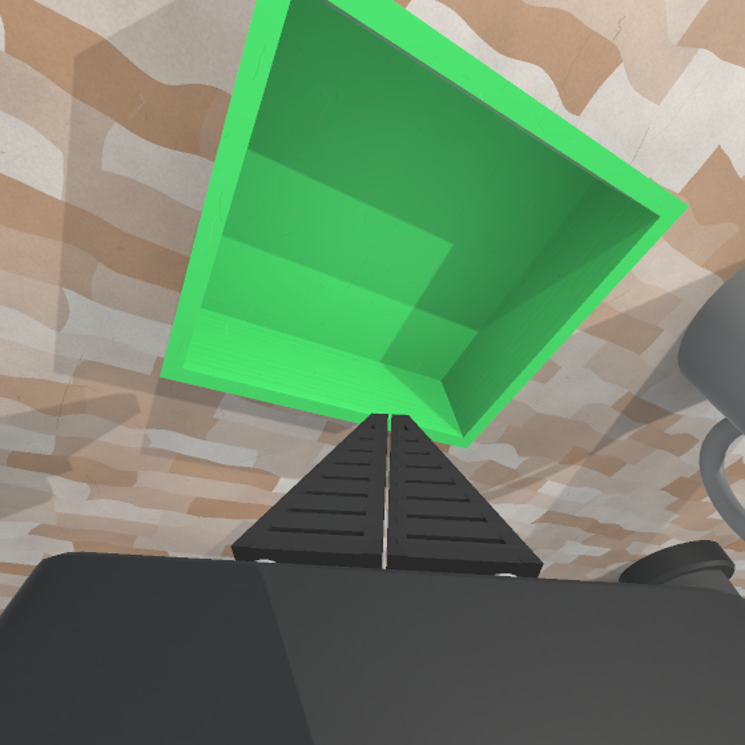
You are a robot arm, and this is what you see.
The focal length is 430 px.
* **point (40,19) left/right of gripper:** left
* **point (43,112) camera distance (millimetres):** 109
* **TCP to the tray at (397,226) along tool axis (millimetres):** 60
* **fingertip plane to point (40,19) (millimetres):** 41
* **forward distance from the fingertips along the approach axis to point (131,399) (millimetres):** 48
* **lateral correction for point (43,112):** left
